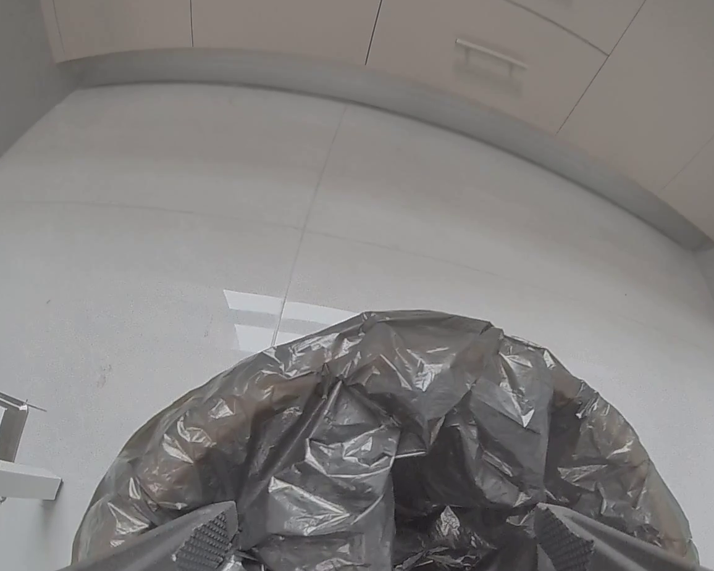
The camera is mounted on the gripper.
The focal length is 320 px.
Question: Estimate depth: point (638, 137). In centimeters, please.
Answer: 58.7 cm

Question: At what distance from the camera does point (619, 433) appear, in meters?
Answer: 0.098 m

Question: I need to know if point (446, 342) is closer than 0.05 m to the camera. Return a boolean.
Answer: false

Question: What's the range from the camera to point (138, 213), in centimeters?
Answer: 44.3 cm

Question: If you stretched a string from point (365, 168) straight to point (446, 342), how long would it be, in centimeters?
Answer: 54.1 cm

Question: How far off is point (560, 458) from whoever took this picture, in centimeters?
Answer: 10.7 cm

